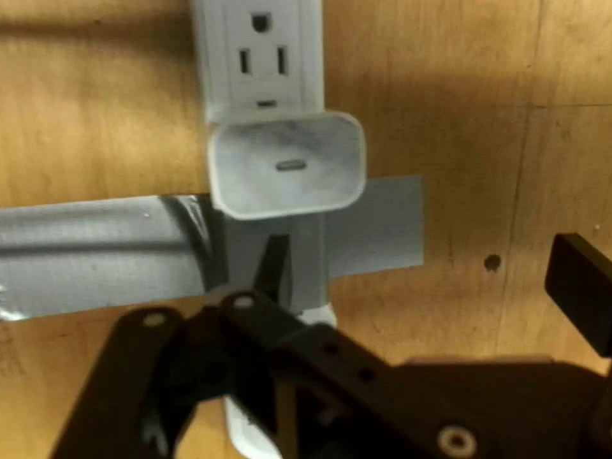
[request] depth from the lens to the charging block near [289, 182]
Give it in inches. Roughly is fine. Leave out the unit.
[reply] 5
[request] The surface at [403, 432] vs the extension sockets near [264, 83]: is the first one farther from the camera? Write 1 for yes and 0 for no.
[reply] 0
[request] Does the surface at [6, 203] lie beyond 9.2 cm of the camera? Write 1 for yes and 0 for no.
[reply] 1
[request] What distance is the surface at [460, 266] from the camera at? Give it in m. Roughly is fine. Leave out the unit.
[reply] 0.24
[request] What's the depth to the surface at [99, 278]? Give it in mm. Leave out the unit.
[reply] 205
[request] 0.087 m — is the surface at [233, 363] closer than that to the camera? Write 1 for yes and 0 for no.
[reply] 0
